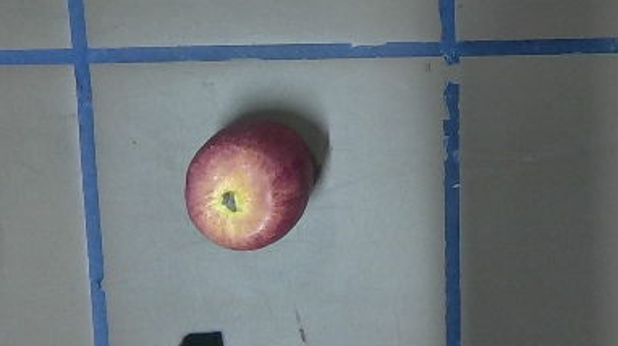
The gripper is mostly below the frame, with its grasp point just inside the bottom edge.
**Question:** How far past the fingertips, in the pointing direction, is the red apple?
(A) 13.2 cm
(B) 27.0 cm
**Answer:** (B) 27.0 cm

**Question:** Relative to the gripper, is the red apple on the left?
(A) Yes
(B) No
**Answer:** (A) Yes

